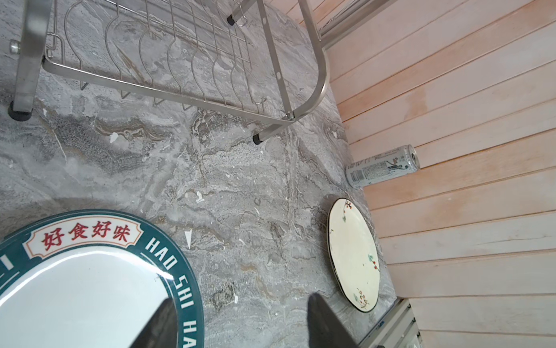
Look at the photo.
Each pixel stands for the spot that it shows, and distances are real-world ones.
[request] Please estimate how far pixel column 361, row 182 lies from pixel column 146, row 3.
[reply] ~554 mm
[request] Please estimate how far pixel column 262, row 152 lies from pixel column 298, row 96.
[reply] ~224 mm
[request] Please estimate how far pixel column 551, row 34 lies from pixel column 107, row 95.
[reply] ~816 mm
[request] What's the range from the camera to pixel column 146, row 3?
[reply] ~343 mm
